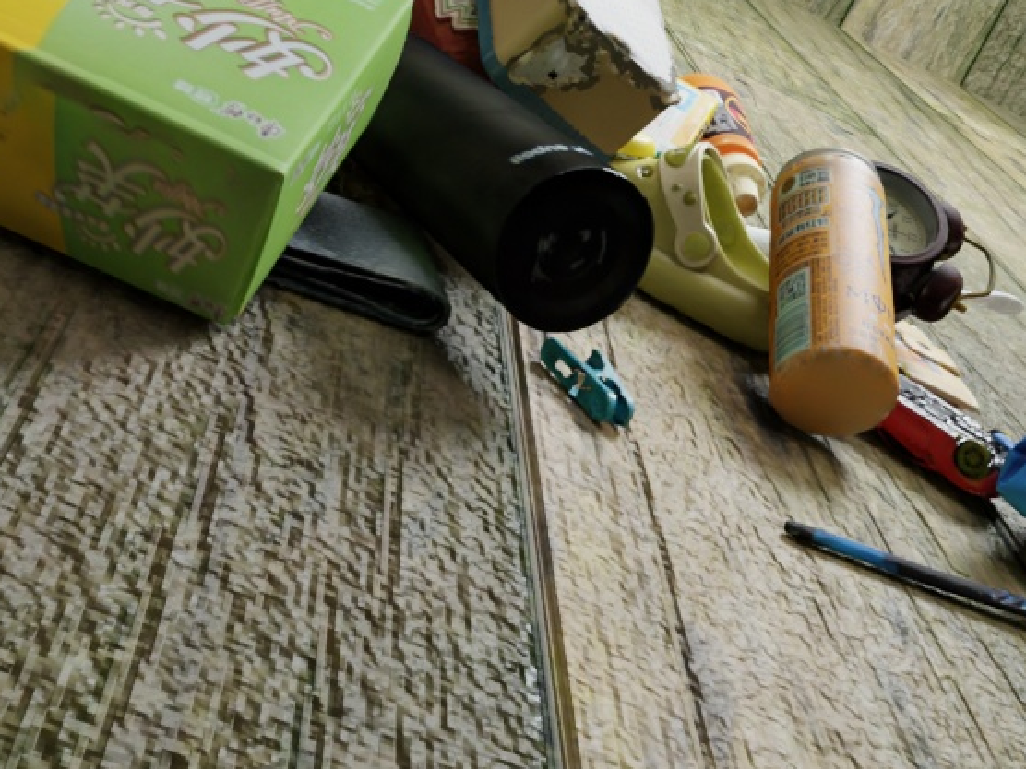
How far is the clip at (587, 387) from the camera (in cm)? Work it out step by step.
Edge pixels: (546, 337), (629, 424)
Actual span ≈ 4.8 cm
Apparent span = √((629 − 546)² + (424 − 337)²) = 120 px
Focal length ≈ 1690 px
Depth = focal length × actual span ÷ apparent span = 1690 × 4.8 ÷ 120 = 67.6 cm
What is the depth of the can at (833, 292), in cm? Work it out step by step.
Edge pixels: (833, 149), (833, 436)
Actual span ≈ 13.6 cm
Apparent span = 436 − 149 = 287 px
Depth = focal length × actual span ÷ apparent span = 1690 × 13.6 ÷ 287 = 80.1 cm
